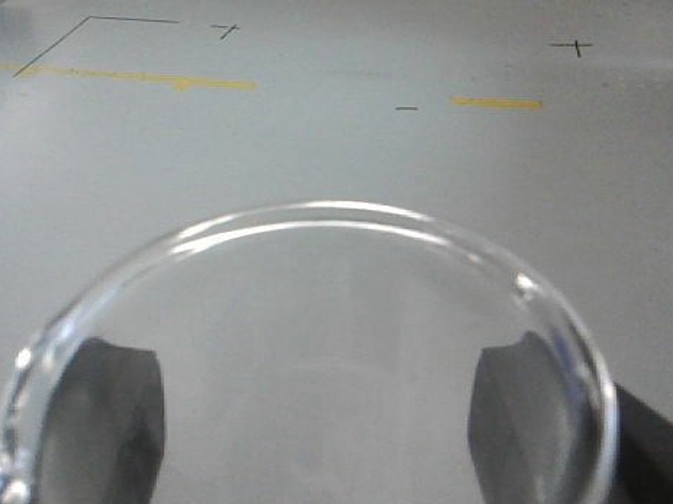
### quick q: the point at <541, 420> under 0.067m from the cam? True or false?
False.

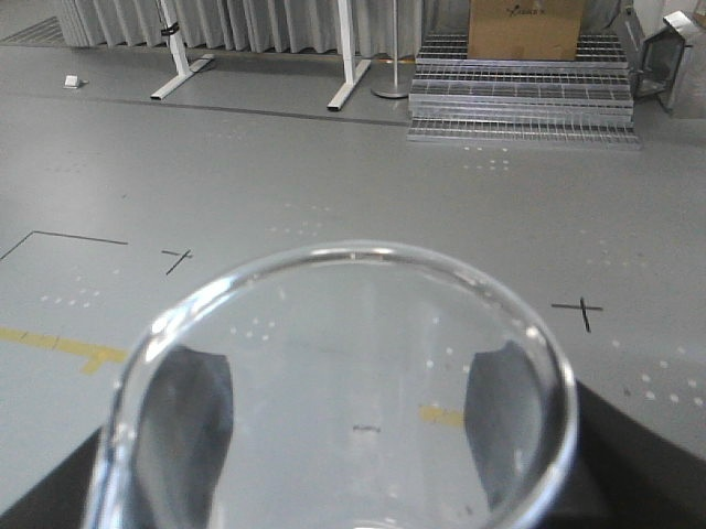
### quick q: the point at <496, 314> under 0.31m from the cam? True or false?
True.

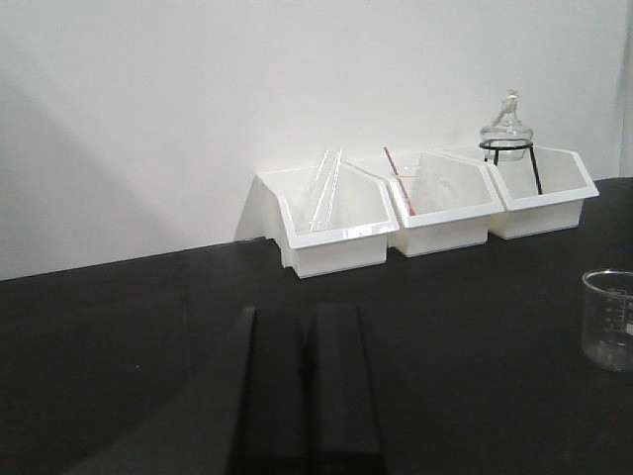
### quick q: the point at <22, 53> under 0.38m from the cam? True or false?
False.

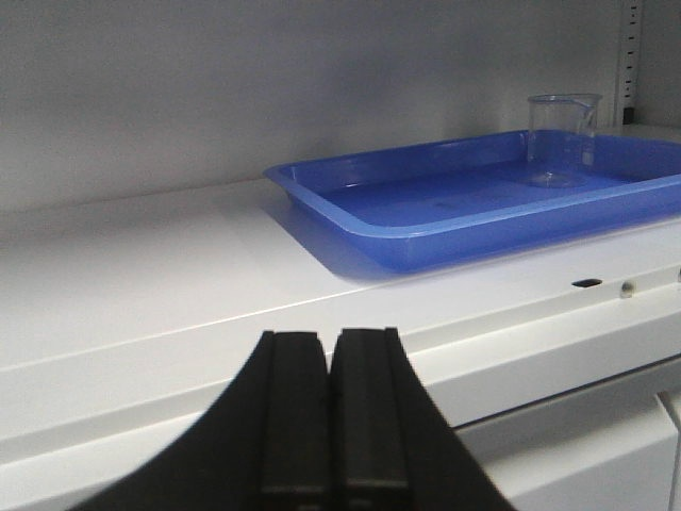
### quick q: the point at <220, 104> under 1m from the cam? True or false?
True.

